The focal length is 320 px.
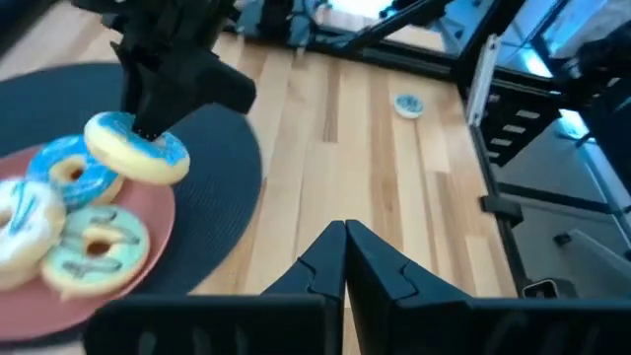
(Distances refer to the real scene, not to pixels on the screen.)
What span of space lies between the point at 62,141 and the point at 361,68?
469 mm

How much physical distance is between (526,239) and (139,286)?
1689 mm

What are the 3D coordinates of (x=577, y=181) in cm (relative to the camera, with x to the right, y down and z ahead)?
(150.1, 0.8, 182.7)

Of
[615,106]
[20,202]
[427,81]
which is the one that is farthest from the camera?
[615,106]

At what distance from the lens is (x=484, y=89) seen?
560 mm

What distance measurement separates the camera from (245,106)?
24.3cm

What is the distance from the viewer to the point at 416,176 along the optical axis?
18.37 inches

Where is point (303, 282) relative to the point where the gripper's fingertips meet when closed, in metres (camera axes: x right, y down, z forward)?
(-0.013, 0.001, -0.046)

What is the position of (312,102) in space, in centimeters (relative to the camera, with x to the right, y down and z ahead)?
(-0.9, -12.6, 51.4)

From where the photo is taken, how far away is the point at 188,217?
0.357 meters

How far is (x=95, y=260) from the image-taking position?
27.2 cm

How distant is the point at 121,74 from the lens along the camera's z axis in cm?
46.4

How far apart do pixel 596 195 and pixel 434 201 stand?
77.16 inches

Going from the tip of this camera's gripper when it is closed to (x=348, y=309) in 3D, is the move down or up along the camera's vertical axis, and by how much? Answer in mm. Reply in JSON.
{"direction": "down", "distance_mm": 116}

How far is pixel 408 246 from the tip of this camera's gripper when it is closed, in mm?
311

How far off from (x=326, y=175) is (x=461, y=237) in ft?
0.646

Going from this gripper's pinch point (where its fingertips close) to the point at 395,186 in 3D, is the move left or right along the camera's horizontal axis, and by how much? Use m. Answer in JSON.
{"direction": "right", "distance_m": 0.099}

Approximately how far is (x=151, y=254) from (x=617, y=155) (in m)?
2.497

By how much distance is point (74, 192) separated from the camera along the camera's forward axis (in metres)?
0.304

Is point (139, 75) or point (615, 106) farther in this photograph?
point (615, 106)

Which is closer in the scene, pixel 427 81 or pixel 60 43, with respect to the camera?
pixel 60 43

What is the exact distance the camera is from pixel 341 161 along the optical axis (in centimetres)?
45.4

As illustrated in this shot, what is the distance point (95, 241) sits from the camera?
289 mm

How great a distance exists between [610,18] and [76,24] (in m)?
2.718

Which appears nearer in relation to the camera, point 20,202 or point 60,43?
point 20,202

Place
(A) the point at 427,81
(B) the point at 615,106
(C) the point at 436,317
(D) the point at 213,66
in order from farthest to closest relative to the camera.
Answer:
1. (B) the point at 615,106
2. (A) the point at 427,81
3. (D) the point at 213,66
4. (C) the point at 436,317

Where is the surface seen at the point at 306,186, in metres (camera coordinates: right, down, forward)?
(-0.015, 0.008, 0.417)
